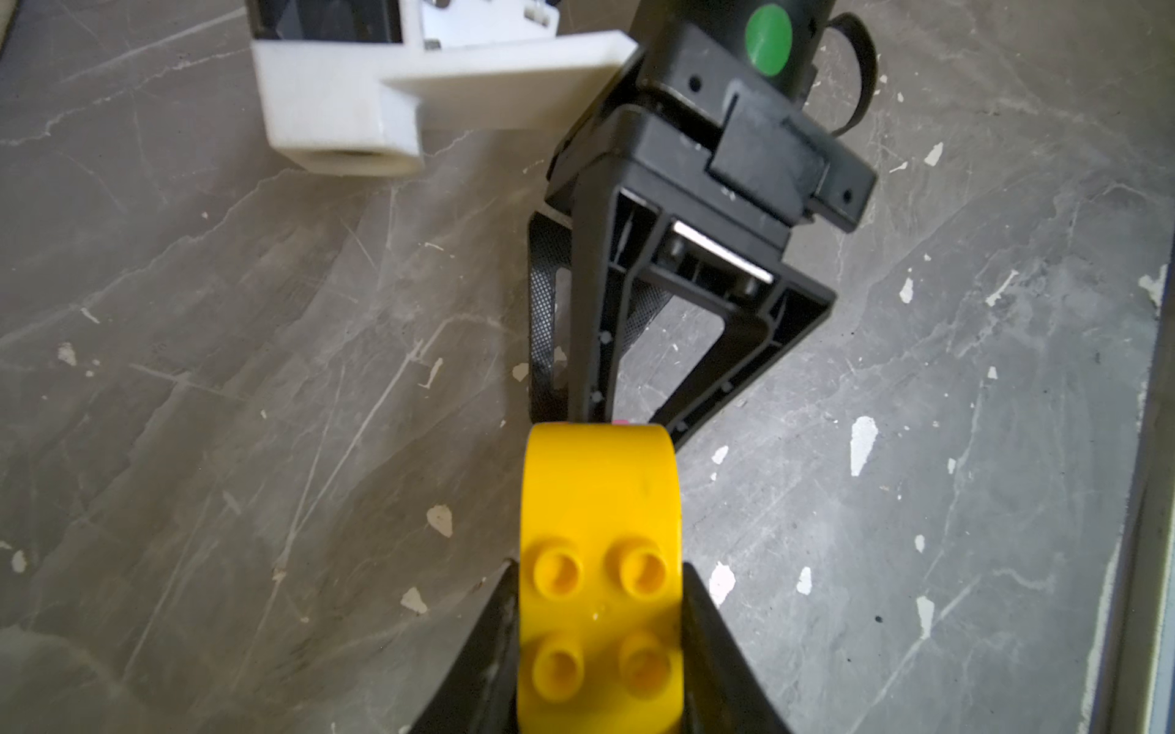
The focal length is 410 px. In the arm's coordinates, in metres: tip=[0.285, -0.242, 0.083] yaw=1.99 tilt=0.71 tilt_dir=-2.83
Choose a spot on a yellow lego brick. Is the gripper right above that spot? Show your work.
Yellow lego brick: at (601, 679)
Where the gripper would land: (591, 586)
Error right in the picture ≈ 0.000 m
Error up in the picture ≈ -0.010 m
Picture right, in the arm's axes = (cos(yaw), sin(yaw)) = (cos(1.99), sin(1.99)) = (-0.407, 0.913)
Picture up, in the arm's axes = (-sin(yaw), cos(yaw)) = (-0.913, -0.407)
Move = error right × picture right + error up × picture up = 0.000 × (-0.407, 0.913) + (-0.010) × (-0.913, -0.407) = (0.009, 0.004) m
New position = tip + move = (0.285, -0.242) + (0.009, 0.004) = (0.294, -0.238) m
Length of the move = √(0.009² + 0.004²) = 0.010 m
Lined up (within 0.02 m)? 0.010 < 0.02, so yes
